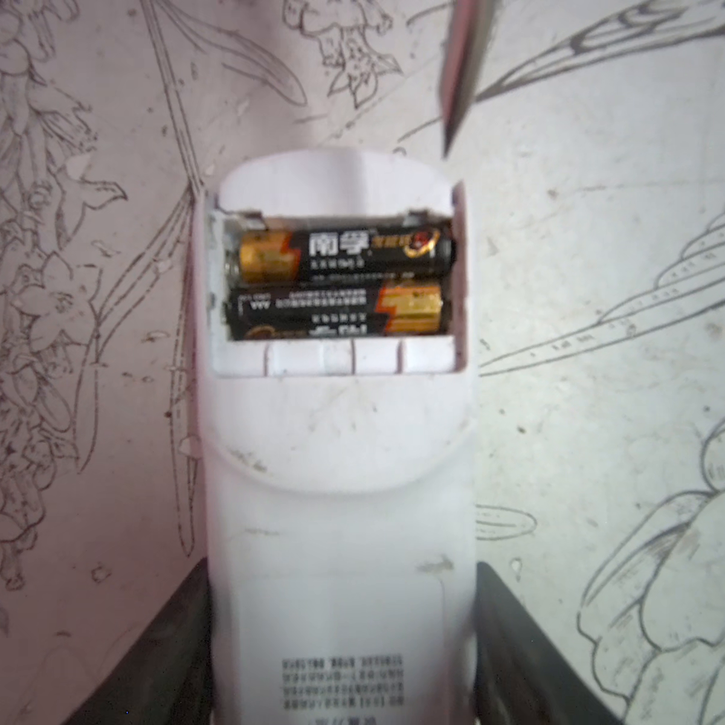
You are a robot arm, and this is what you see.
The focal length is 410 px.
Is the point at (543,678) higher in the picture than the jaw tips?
No.
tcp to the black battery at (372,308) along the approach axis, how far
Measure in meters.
Around 0.013 meters forward.
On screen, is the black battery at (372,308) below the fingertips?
No.
